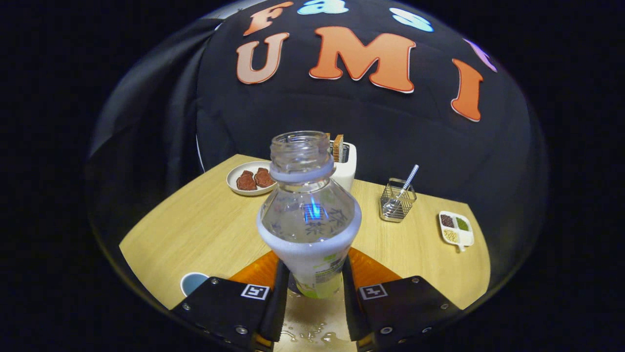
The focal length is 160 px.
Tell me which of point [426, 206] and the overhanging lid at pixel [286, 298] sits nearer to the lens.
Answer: Not in this picture
Give the pixel coordinates of the uncapped bottle.
Answer: [310, 215]
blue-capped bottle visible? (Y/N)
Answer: N
